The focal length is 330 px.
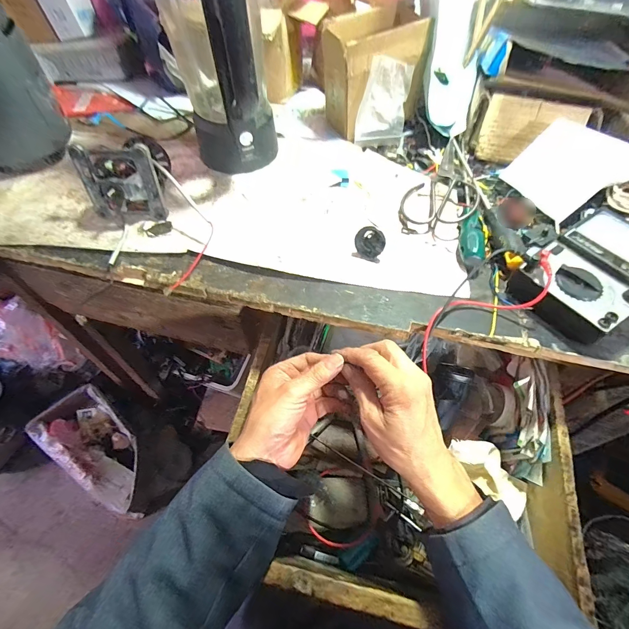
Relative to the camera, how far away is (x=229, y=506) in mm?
291

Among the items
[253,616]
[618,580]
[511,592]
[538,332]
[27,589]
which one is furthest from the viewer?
[27,589]

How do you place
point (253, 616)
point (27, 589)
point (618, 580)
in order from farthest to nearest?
point (27, 589) → point (618, 580) → point (253, 616)

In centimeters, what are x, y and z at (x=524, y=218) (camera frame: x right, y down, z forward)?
(29.1, -13.3, 45.3)

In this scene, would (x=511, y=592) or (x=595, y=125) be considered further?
(x=595, y=125)

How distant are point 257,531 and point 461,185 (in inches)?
19.99

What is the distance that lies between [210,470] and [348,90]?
56.4cm

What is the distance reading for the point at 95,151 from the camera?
0.428m

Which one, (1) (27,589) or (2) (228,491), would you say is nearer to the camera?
(2) (228,491)

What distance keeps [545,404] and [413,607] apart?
0.274 meters

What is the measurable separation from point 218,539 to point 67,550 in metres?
0.957

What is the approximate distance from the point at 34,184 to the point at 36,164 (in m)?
0.047

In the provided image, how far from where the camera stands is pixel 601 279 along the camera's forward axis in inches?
14.12

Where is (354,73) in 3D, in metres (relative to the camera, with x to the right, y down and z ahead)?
(0.061, -0.367, 0.498)

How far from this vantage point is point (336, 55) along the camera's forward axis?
0.502 metres

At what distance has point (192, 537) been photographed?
284 millimetres

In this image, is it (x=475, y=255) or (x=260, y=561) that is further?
(x=475, y=255)

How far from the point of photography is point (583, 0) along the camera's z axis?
38.2cm

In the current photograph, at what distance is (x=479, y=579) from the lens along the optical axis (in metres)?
0.258

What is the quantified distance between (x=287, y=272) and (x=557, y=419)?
1.220ft

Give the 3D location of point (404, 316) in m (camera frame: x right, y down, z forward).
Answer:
(0.105, 0.003, 0.378)

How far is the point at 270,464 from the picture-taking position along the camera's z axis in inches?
12.15

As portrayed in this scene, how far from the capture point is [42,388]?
1052 mm
